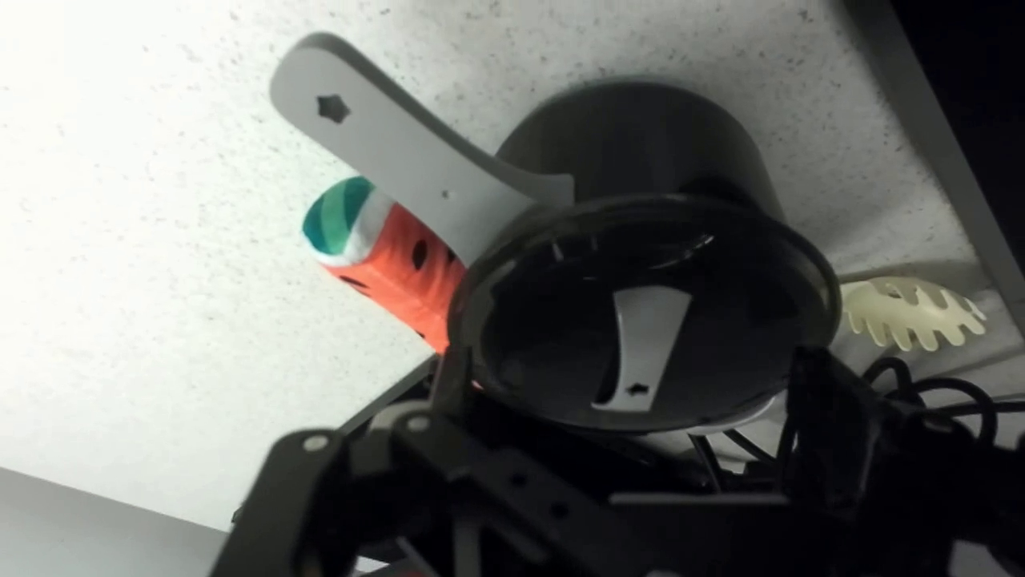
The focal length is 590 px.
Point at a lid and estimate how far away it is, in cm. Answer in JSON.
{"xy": [577, 320], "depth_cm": 16.2}
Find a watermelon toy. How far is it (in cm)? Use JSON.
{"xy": [385, 272], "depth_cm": 19.6}
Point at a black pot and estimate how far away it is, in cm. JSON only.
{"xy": [641, 145], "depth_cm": 17.8}
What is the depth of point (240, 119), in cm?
22.6
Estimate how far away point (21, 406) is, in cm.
43.3
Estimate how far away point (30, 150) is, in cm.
24.4
